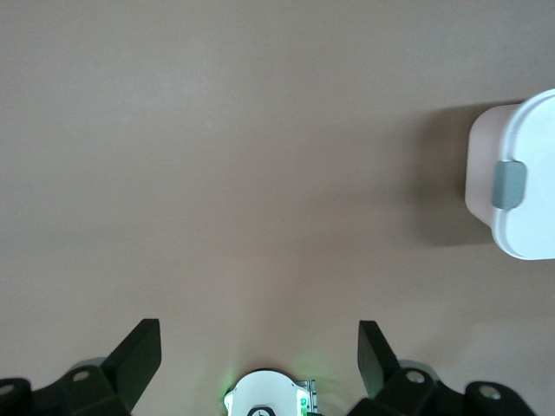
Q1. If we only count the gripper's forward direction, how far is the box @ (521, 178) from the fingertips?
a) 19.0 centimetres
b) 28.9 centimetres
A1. b

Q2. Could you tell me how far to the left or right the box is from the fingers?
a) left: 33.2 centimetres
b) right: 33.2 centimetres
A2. b

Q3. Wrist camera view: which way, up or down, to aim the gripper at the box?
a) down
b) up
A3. b

